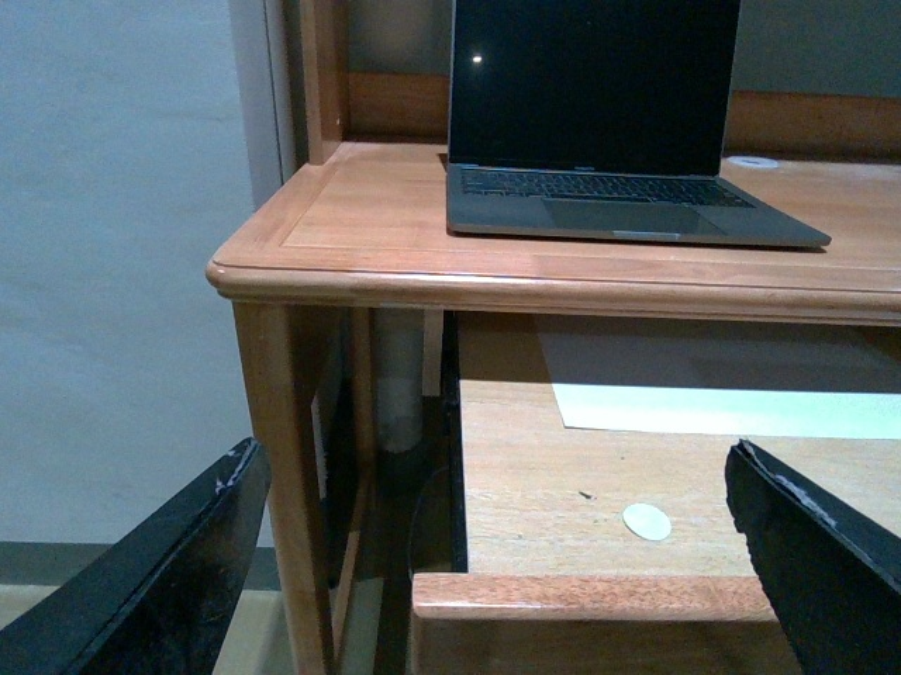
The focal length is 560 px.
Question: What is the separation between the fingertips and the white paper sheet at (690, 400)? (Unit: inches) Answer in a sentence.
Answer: The distance from the fingertips to the white paper sheet at (690, 400) is 12.8 inches.

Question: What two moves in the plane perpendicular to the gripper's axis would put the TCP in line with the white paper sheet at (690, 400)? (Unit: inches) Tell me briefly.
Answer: You'd move 6.2 inches right and 6.2 inches down.

